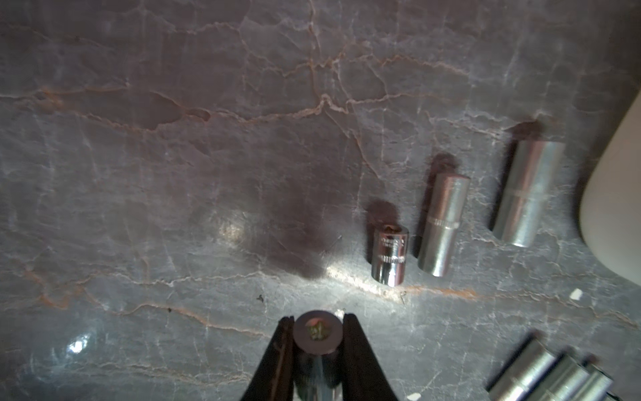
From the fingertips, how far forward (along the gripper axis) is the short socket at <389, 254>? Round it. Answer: Along where the gripper points, the separation between its tips and the short socket at <389, 254> is 2 centimetres.
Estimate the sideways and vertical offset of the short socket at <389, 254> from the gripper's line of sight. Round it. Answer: Depth aside, aligning with the short socket at <389, 254> needs a move of 3 centimetres right and 2 centimetres up.
